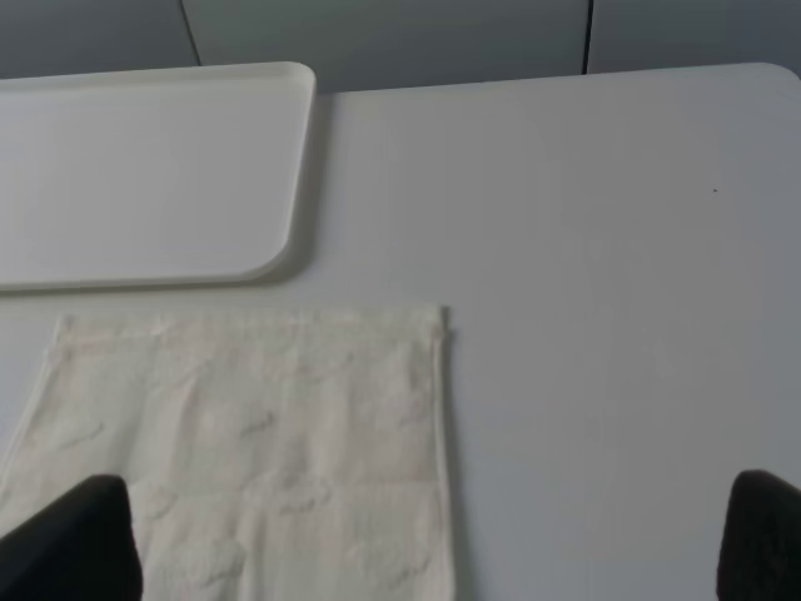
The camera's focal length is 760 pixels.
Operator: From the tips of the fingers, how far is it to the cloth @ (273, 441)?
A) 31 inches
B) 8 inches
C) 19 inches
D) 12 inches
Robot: D)
